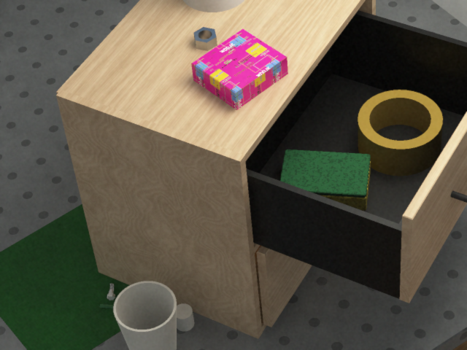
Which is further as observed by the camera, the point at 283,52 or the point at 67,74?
the point at 67,74

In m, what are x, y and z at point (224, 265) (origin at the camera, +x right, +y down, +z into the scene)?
(-0.011, 0.110, 1.593)

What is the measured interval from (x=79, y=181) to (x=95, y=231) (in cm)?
9.4

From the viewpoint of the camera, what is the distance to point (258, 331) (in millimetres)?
1664

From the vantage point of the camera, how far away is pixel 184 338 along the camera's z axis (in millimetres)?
1682

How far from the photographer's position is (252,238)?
5.051ft

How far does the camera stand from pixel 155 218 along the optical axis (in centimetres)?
160.0

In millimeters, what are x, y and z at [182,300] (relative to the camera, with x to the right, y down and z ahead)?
(-67, 165, 1705)

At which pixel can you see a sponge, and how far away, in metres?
(330, 175), 1.578 metres

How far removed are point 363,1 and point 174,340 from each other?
48.4cm

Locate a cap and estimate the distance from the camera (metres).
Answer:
(184,317), 1.672 metres

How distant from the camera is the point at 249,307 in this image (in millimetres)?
1631

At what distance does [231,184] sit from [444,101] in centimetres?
35.9

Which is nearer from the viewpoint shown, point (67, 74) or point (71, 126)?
point (71, 126)

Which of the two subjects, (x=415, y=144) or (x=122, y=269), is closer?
(x=415, y=144)

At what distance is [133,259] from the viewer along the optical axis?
1697 millimetres

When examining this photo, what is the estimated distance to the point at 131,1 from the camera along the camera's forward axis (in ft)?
7.09

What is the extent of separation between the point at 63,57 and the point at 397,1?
546mm

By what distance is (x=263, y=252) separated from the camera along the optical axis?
5.133 feet
